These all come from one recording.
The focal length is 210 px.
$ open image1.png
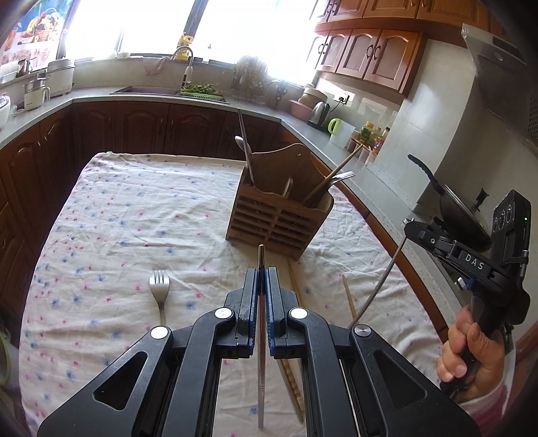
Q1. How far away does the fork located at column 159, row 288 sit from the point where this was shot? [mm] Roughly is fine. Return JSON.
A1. {"answer_mm": 238}

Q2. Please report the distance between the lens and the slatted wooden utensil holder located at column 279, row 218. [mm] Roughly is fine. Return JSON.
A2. {"answer_mm": 327}

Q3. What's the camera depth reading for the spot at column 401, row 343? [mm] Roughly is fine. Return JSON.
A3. {"answer_mm": 272}

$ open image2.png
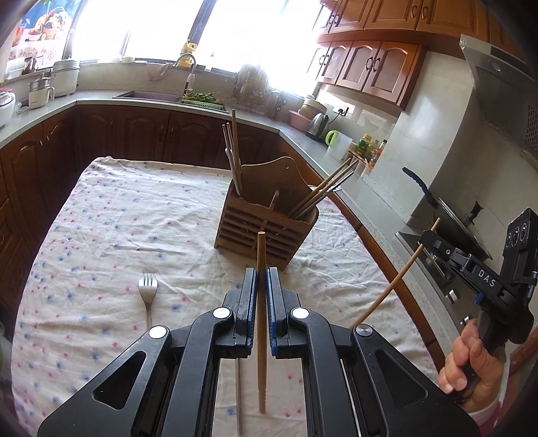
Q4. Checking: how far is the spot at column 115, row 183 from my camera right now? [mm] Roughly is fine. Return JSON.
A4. {"answer_mm": 403}

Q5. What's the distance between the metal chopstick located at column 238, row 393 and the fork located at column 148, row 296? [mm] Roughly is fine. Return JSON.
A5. {"answer_mm": 174}

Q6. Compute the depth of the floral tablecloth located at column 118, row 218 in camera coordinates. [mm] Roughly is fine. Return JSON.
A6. {"answer_mm": 332}

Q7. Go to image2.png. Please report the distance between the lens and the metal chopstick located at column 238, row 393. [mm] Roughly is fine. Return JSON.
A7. {"answer_mm": 188}

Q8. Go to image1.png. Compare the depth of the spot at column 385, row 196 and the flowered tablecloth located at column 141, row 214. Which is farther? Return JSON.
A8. {"answer": "spot at column 385, row 196"}

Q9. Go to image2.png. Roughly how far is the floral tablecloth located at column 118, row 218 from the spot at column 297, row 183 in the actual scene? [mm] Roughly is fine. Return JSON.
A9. {"answer_mm": 340}

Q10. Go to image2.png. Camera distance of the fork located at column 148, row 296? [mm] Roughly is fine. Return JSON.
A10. {"answer_mm": 241}

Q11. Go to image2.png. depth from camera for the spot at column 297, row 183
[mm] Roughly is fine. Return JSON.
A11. {"answer_mm": 353}

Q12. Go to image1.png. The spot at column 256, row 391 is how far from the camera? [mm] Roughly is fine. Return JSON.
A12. {"answer_mm": 184}

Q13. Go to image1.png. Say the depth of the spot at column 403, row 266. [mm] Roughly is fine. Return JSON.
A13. {"answer_mm": 469}

